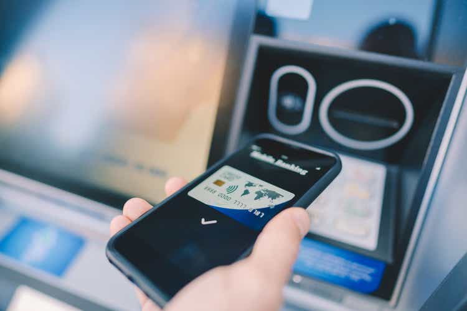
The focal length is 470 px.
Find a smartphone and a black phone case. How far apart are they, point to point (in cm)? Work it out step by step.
Smartphone: at (218, 214), depth: about 28.5 cm
Black phone case: at (299, 203), depth: about 27.5 cm
Gap in the image plane: about 4.8 cm
Depth gap = 28.5 - 27.5 = 1.0 cm
Straight-line distance = sqrt(gap in the image plane^2 + depth gap^2) = sqrt(4.8^2 + 1.0^2) = 4.9 cm
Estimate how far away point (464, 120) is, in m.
0.280
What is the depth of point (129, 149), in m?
0.391
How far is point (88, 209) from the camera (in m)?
0.404
